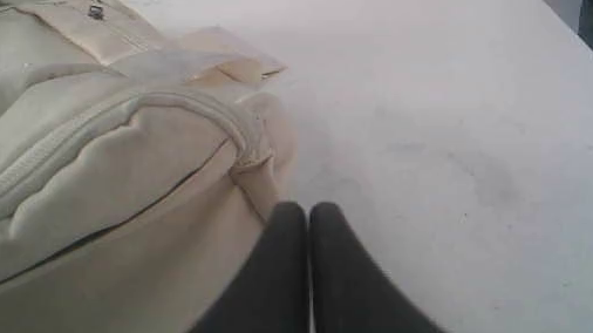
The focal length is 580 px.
What lateral offset do the fingertips have to make up to be aligned with the bag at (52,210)?
(A) 8.5 centimetres right
(B) 8.5 centimetres left
(B) 8.5 centimetres left
If the end effector travels 20 centimetres straight along where it's pointed, does it stop short of the bag?
(A) No
(B) Yes
(A) No
